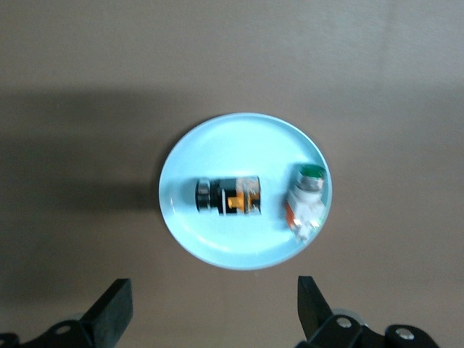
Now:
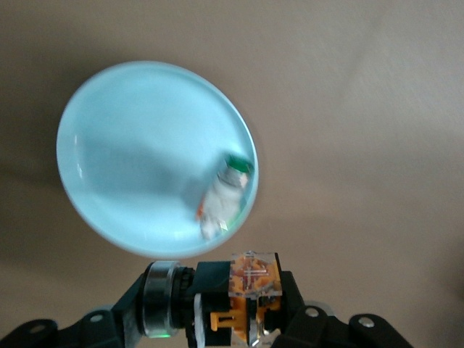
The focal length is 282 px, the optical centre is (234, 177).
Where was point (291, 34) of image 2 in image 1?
[323, 52]
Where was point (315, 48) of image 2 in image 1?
[346, 56]
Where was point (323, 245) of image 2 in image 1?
[399, 211]
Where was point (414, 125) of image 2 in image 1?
[451, 86]
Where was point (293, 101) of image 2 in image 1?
[340, 103]
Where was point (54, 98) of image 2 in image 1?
[145, 169]
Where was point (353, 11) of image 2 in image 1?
[370, 15]
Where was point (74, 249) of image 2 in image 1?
[190, 283]
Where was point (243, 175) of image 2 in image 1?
[319, 179]
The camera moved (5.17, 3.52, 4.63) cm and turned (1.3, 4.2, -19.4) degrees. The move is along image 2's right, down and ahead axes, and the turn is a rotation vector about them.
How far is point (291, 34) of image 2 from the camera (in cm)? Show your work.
In image 1: (323, 52)
Lens distortion: small
Corrected for the turn = (323, 52) rotated by (-1.3, -4.2, 19.4) degrees = (334, 94)
Parallax in y = 94 - 34 = 60 px
Pixels from centre = 94 - 177 = -83 px
Depth = (focal length * move down - pixels from centre * move ahead) / parallax = (282 * 3.52 - (-83) * 4.63) / 60 = (992.64 - (-384.29)) / 60 = 1376.93 / 60 = 22.9 cm
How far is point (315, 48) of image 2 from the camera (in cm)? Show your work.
In image 1: (346, 56)
Lens distortion: small
Corrected for the turn = (346, 56) rotated by (-1.3, -4.2, 19.4) degrees = (353, 106)
Parallax in y = 106 - 48 = 58 px
Pixels from centre = 106 - 177 = -71 px
Depth = (focal length * move down - pixels from centre * move ahead) / parallax = (282 * 3.52 - (-71) * 4.63) / 58 = (992.64 - (-328.73)) / 58 = 1321.37 / 58 = 22.8 cm
